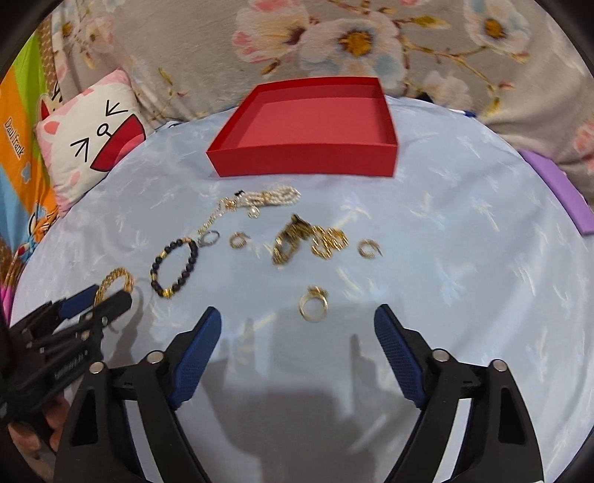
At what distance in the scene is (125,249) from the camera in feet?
0.78

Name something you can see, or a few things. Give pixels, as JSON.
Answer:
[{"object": "purple strip", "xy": [557, 190]}, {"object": "gold ring", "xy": [314, 303]}]

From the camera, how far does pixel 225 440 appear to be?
110 mm

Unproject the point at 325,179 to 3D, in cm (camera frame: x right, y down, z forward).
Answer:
(3.3, -8.5, 26.7)

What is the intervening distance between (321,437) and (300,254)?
0.488 feet

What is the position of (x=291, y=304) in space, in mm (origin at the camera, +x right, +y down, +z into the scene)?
(-6, 42, 172)

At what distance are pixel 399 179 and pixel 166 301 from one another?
11.40 inches

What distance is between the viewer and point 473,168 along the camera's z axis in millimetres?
260

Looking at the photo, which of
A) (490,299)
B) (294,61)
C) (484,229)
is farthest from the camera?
(294,61)

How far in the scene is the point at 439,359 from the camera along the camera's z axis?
0.07 meters

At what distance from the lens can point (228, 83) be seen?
437mm

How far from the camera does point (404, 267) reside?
18.0cm

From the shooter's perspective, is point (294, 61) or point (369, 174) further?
point (294, 61)

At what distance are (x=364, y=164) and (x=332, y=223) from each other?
8.8cm

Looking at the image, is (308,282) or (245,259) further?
(245,259)

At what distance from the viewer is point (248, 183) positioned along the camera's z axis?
283 millimetres

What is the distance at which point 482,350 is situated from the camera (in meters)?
0.12

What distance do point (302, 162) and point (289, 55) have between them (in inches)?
12.91
